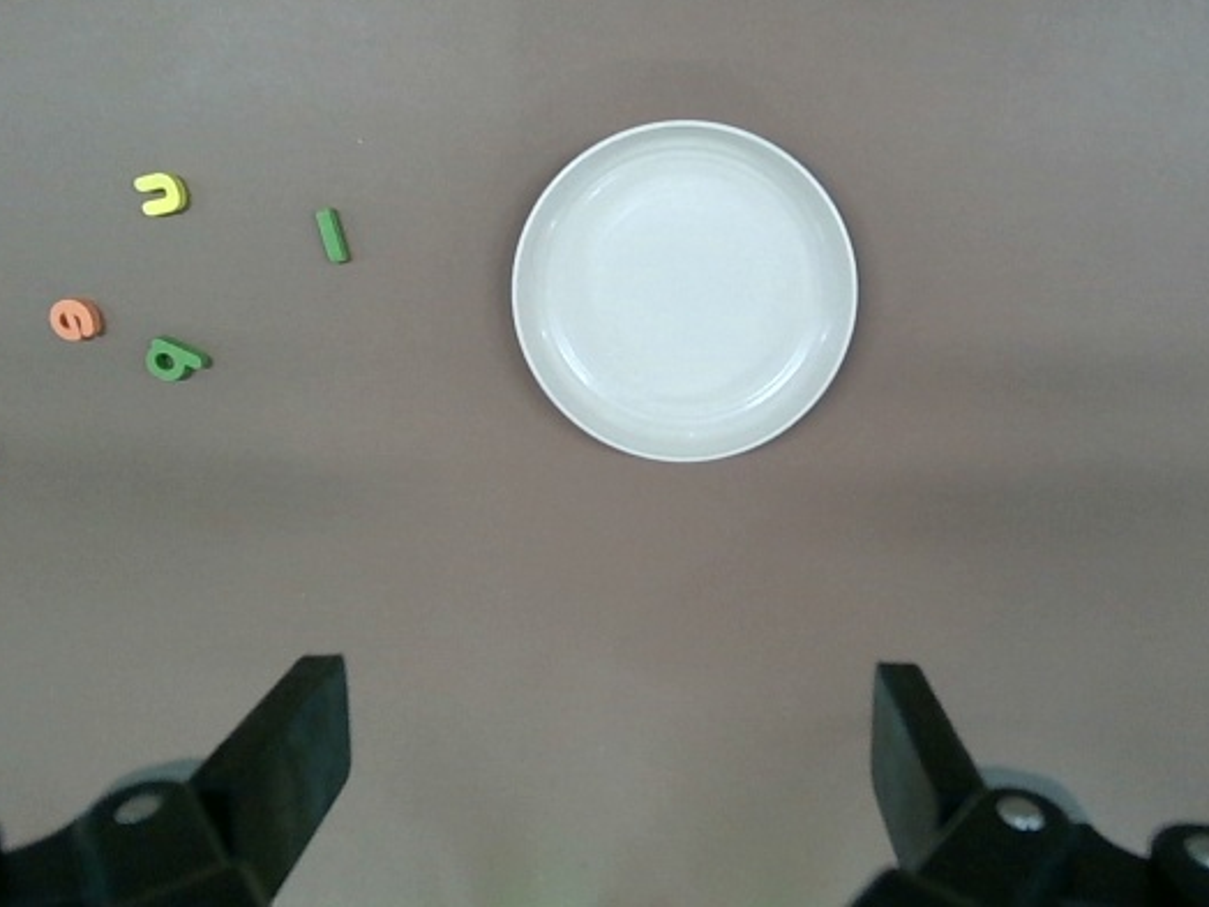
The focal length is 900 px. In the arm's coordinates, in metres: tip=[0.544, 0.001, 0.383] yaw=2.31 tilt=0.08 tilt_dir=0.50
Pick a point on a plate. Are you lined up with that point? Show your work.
Plate: pixel (684, 266)
Spot straight below the gripper: (665, 332)
Offset right in the picture ~ 0.011 m
Offset up in the picture ~ 0.040 m
Picture right, in the arm's axes = (cos(yaw), sin(yaw)) = (cos(2.31), sin(2.31)) = (-0.674, 0.739)
Picture up, in the arm's axes = (-sin(yaw), cos(yaw)) = (-0.739, -0.674)
Move = offset right * picture right + offset up * picture up = 0.011 * (-0.674, 0.739) + 0.040 * (-0.739, -0.674) = (-0.037, -0.019) m
Target = tip + move = (0.544, 0.001) + (-0.037, -0.019) = (0.507, -0.018) m
Length of the move = sqrt((-0.037)**2 + (-0.019)**2) = 0.042 m
Lined up (within 0.02 m)? 0.042 >= 0.02, so no
